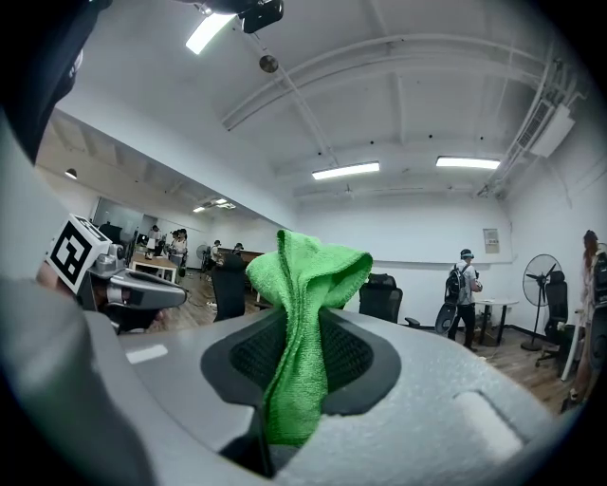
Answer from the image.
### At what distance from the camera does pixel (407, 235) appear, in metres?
2.817 metres

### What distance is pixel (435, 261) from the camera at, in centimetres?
240.0 centimetres

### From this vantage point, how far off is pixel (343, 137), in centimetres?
224.1 centimetres

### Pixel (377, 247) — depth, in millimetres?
3109 millimetres

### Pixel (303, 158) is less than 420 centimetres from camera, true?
Yep

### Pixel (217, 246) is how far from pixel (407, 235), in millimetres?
6216 millimetres

